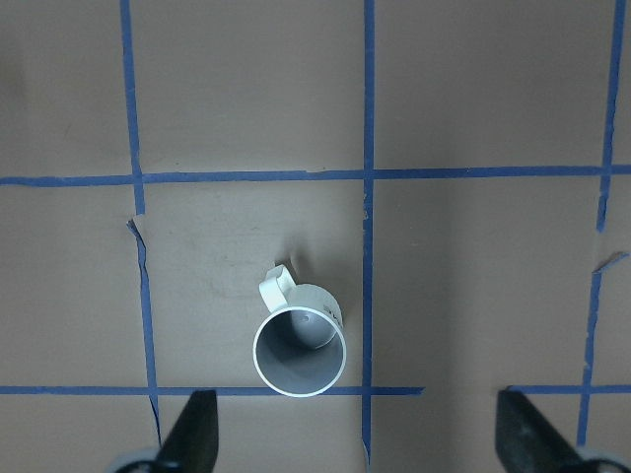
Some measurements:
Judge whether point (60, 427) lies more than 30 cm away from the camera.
yes

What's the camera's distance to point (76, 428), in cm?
52.0 cm

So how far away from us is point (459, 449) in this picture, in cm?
51.2 cm

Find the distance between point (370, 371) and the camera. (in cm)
50.0 cm

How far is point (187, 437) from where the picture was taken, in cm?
11.7 cm

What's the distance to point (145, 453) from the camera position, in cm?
51.9 cm

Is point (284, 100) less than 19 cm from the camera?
no

